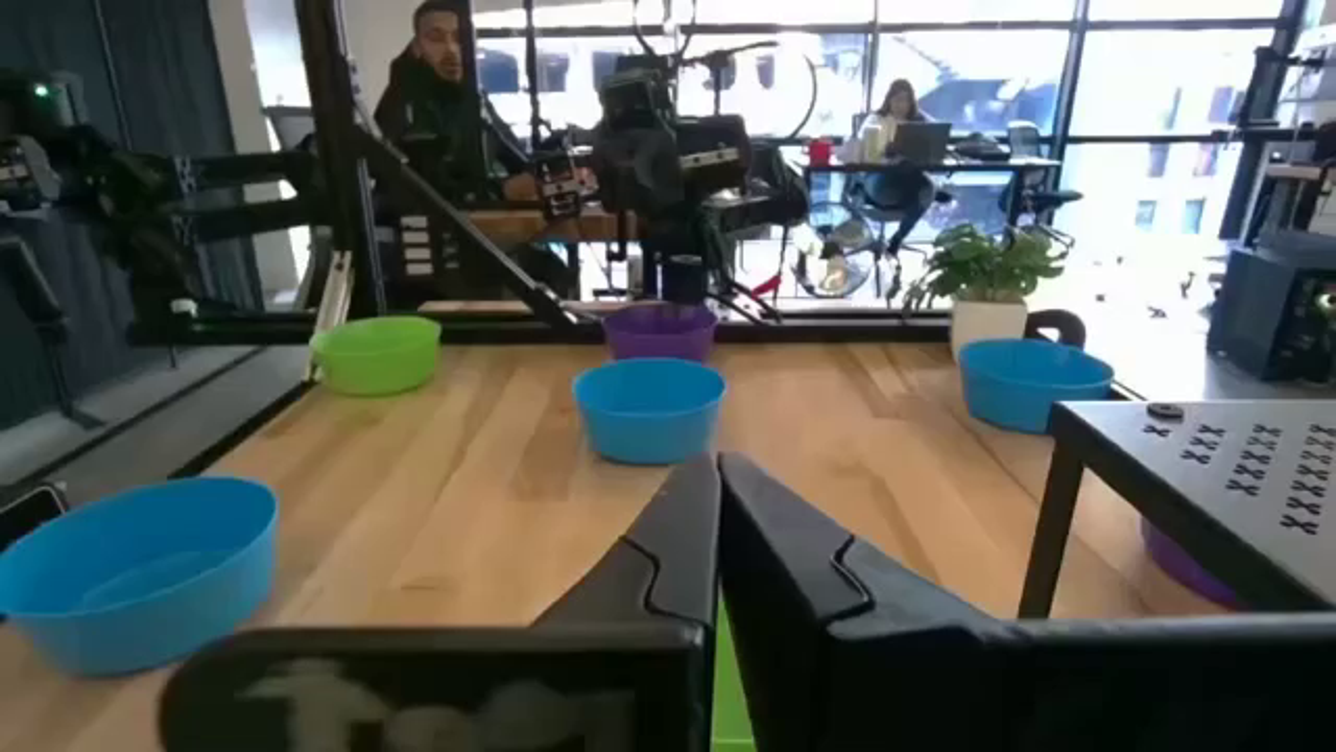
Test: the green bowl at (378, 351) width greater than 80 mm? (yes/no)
yes
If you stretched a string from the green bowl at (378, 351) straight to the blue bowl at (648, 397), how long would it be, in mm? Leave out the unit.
250
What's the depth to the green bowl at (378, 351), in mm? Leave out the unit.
614
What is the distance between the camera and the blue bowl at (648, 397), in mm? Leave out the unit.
583
